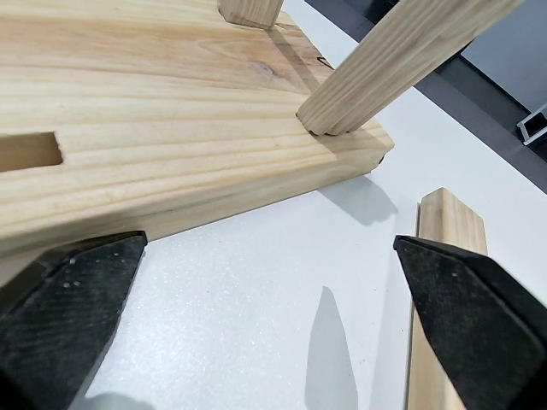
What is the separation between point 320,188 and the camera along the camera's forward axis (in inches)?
6.41

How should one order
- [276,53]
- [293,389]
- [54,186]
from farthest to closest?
[276,53] > [293,389] > [54,186]

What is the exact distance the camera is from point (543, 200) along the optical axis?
322 millimetres

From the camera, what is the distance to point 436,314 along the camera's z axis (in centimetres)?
7.4

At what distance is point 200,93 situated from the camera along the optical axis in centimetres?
11.8

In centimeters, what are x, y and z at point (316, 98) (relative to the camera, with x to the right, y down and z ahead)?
(2.3, -6.2, 13.3)

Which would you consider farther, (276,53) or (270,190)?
(276,53)

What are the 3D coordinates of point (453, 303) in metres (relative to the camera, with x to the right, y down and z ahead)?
(0.047, 0.021, 0.067)

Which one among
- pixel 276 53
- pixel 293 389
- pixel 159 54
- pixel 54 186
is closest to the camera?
pixel 54 186

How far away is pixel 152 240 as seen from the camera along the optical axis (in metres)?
0.10

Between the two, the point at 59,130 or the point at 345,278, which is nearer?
the point at 59,130

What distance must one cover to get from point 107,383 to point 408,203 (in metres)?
0.20

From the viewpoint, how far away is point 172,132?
99 millimetres

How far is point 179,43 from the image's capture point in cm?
13.1

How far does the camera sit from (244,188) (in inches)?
4.24

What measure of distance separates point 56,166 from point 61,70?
44 millimetres

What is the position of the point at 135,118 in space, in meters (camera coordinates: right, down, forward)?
(-0.050, -0.038, 0.095)

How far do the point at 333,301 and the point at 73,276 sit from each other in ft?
0.33

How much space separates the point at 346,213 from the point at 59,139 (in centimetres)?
13.9

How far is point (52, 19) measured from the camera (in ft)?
0.34

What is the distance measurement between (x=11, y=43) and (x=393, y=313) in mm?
198

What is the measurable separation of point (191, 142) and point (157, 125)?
1.3 centimetres

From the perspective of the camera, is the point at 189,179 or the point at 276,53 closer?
the point at 189,179
